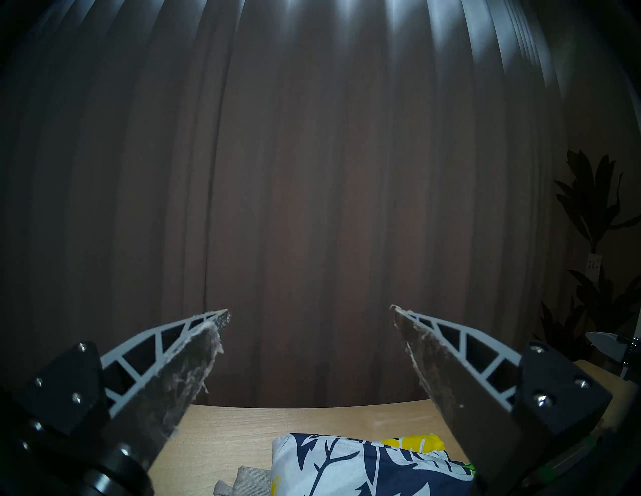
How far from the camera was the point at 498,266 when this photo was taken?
1.003m

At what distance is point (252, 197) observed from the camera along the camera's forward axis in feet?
2.764

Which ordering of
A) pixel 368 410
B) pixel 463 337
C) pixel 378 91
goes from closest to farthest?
pixel 463 337 → pixel 368 410 → pixel 378 91

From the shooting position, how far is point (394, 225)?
35.90 inches

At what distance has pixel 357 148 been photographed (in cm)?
88.4

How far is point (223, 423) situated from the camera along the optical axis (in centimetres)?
33.3

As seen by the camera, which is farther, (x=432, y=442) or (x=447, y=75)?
(x=447, y=75)

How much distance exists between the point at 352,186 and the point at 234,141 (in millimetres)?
447

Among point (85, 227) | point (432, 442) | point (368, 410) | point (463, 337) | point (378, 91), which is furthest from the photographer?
point (378, 91)

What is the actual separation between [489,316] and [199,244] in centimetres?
124.3

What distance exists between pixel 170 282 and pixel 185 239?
0.158 metres

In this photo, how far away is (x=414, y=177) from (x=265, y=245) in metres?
0.618

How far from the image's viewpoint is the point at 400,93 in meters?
0.898

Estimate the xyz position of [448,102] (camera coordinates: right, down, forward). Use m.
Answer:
(0.558, -0.602, 0.924)

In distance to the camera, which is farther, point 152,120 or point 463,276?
point 463,276

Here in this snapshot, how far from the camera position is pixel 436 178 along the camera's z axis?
0.924 m

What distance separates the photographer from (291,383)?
898mm

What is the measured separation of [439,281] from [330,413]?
2.474 feet

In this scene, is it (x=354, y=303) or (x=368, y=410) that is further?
(x=354, y=303)

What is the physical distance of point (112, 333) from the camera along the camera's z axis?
2.517 ft

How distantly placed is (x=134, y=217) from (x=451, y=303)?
124.3 centimetres

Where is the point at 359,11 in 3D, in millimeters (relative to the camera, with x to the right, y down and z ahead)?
(190, -1001, 867)

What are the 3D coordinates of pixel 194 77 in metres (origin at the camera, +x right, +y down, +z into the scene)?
(-0.428, -0.603, 0.775)
